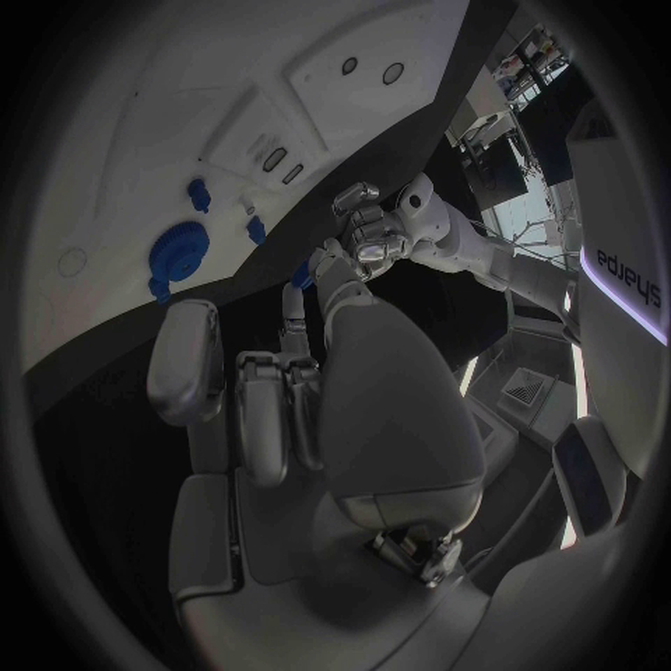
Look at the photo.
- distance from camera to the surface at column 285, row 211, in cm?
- That's 24.6cm.
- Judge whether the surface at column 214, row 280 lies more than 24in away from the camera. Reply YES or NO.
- NO.
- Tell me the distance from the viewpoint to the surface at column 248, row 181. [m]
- Looks like 0.139m.
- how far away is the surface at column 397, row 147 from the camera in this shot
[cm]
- Depth: 25.1cm.
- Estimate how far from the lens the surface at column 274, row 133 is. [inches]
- About 4.0in.
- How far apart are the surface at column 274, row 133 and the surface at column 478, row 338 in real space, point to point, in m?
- Close to 1.645m.
